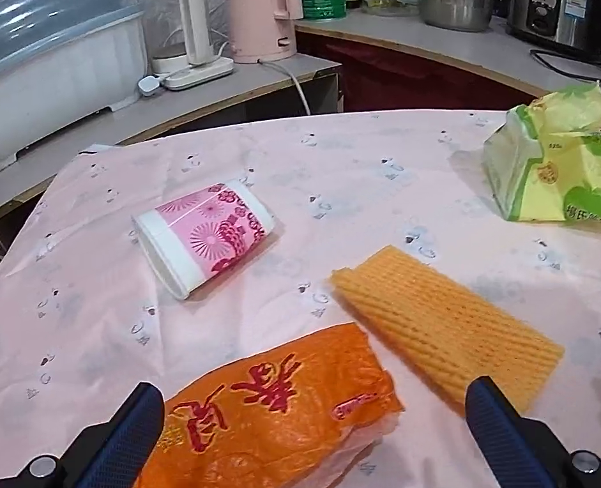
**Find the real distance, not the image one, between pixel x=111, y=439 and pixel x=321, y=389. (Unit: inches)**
4.3 in

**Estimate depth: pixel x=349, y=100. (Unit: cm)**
88.7 cm

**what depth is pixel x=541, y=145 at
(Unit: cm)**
26.5 cm

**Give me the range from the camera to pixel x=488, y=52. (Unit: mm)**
592 mm

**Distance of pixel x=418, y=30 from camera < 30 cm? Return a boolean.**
false

